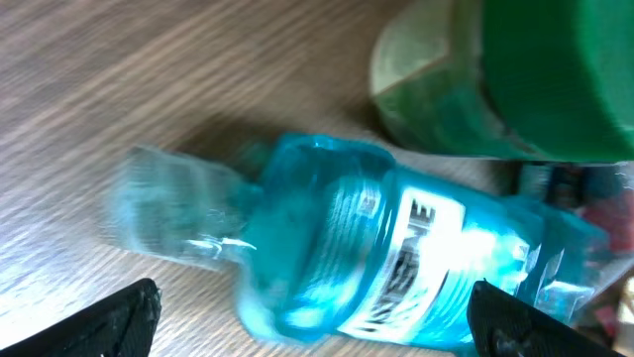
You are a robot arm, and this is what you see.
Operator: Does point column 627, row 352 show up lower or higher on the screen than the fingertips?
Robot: Lower.
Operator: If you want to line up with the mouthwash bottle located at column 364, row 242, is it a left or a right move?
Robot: Right!
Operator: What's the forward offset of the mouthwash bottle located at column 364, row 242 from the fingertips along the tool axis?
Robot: Approximately 8 mm.
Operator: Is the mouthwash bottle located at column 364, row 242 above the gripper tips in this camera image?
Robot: Yes.
